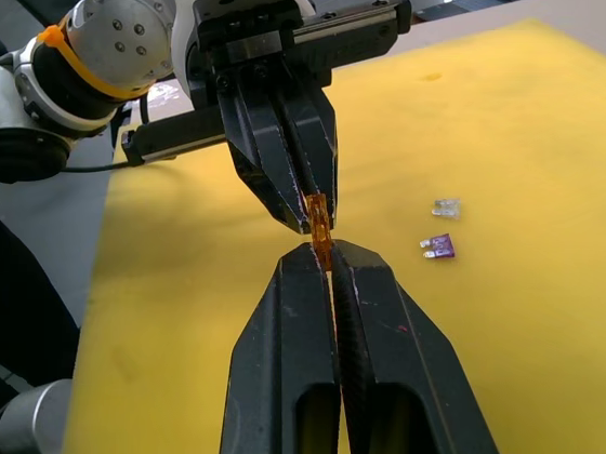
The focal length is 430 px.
the spot at pixel (3, 405) further from lens than the purple fuse located at (438, 248)
yes
the depth at the spot at pixel (124, 210) in millimeters? Tell me briefly.
That's 358 millimeters.
If you measured from the camera, how much farther would the spot at pixel (257, 179) be than the spot at pixel (405, 347) in millimeters? Tell me briefly.
58 millimeters more distance.
